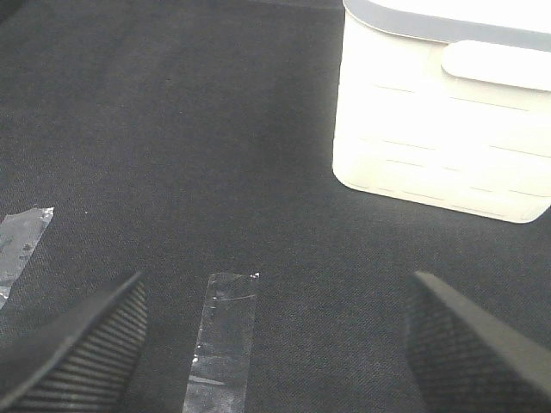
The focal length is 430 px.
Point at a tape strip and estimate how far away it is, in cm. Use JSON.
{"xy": [225, 336], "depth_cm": 34.9}
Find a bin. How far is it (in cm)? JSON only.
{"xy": [439, 120], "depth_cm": 35.1}
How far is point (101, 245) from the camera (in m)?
0.399
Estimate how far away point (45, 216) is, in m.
0.417
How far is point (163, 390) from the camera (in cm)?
32.3
